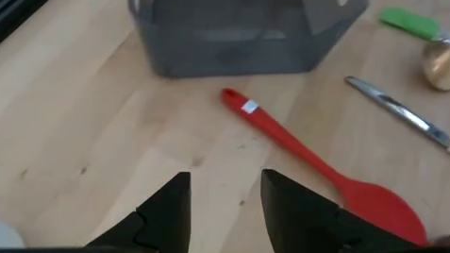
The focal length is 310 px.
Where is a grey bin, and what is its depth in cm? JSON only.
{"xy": [240, 15], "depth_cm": 34.3}
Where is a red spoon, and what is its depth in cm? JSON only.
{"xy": [374, 203], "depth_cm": 24.0}
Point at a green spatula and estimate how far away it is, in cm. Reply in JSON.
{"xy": [417, 25], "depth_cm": 33.6}
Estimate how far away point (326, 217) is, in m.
0.069
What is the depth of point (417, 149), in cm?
27.4
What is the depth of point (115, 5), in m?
0.350
